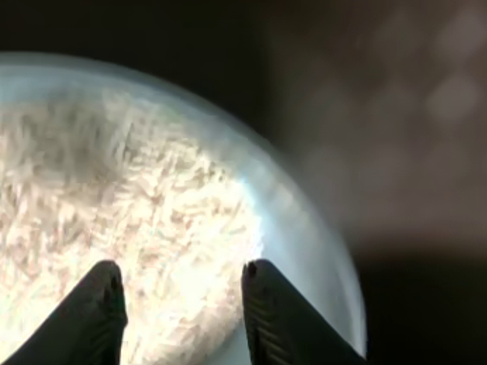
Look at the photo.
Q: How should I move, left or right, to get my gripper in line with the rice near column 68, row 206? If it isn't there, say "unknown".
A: left
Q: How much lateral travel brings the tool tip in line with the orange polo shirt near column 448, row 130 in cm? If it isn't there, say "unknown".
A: unknown
